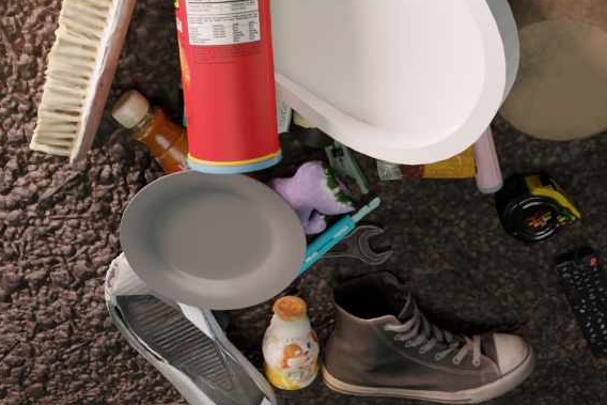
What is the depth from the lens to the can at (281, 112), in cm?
89.6
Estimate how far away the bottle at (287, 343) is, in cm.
107.4
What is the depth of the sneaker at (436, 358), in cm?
105.7
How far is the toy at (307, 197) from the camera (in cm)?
96.4
